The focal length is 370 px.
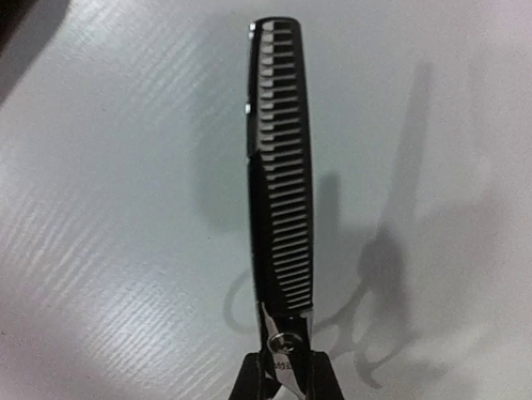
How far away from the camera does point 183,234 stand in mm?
142

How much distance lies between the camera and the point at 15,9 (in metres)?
0.11

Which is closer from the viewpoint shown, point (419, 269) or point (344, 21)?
point (344, 21)

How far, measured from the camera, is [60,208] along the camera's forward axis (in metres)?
0.13

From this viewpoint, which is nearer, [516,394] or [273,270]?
[273,270]

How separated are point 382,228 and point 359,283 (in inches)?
1.07

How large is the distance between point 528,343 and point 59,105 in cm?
29.8

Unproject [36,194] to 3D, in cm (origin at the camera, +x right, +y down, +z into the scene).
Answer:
(-9.4, -0.1, 13.1)

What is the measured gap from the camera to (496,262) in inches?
6.66

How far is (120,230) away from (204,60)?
74 mm

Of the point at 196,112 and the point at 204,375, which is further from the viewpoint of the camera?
the point at 204,375

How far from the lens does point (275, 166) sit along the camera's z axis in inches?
2.94

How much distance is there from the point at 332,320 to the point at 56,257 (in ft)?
0.41

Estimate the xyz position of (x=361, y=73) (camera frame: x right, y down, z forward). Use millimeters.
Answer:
(38, -51, 138)

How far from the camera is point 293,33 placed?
70 millimetres

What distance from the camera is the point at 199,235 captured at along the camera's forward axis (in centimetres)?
14.3

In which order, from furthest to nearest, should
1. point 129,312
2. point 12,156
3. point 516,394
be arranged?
point 516,394 → point 129,312 → point 12,156

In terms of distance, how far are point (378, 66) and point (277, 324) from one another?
0.360ft

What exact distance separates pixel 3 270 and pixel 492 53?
251 mm

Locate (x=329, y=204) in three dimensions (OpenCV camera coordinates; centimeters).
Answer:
(2.6, 0.2, 14.8)

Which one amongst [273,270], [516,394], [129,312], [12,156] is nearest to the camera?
[273,270]

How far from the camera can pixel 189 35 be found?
0.415 feet

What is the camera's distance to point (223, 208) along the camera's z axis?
0.467 feet
